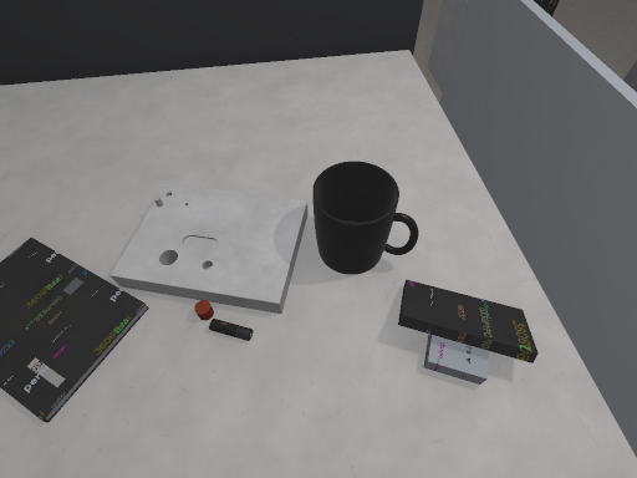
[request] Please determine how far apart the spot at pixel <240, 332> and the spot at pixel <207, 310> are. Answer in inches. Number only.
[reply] 2.0
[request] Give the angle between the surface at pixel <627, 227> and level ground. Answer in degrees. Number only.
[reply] 90
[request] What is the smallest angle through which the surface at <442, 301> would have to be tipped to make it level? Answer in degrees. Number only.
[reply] 28
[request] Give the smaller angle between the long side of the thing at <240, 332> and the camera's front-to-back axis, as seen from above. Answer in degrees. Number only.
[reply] 73
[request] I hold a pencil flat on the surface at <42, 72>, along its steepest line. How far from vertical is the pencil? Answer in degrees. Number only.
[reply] 0
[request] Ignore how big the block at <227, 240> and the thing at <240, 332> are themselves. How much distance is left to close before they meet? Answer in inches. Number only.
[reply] 0.9
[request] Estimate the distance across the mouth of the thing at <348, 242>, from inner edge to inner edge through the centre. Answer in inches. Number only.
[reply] 3.6
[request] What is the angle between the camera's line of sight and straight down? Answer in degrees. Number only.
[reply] 36
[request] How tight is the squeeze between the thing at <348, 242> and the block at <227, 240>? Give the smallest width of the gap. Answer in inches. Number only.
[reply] 0.9
